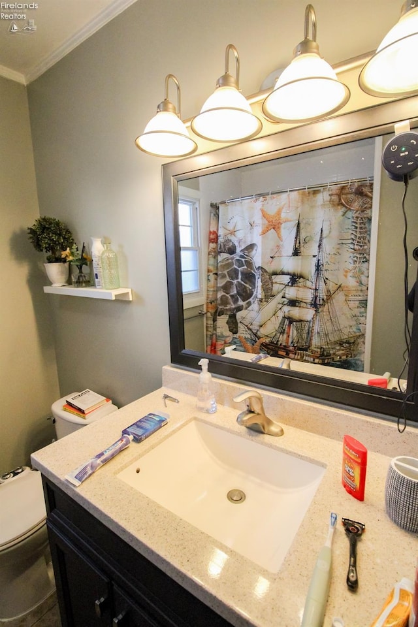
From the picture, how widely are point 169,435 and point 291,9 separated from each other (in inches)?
51.3

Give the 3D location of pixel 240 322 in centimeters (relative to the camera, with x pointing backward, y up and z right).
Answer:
(-106, -3, 12)

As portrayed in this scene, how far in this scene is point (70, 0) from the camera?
114cm

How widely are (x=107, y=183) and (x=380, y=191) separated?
1.15 m

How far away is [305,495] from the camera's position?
75 cm

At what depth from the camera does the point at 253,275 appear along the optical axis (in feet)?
3.29

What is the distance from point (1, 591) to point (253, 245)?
5.85ft

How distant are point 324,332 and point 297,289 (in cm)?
16

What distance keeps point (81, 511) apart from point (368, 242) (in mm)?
1054

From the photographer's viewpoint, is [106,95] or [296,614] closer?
[296,614]

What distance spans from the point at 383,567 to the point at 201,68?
4.68ft

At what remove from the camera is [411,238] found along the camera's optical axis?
723 millimetres

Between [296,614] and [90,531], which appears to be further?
[90,531]

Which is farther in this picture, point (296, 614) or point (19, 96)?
point (19, 96)

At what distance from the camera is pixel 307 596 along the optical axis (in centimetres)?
44

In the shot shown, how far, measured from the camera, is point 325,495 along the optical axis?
2.16 ft

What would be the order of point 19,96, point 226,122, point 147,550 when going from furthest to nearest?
point 19,96
point 226,122
point 147,550

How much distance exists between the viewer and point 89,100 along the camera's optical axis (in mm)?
1345

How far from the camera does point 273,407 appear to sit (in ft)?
3.15

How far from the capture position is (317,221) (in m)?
0.85

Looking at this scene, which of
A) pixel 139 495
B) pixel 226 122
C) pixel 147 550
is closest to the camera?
pixel 147 550

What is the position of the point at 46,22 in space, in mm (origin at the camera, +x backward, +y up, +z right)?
(-1253, 1283, -716)

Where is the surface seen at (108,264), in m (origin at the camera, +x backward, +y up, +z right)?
(-1.36, 0.23, -0.48)
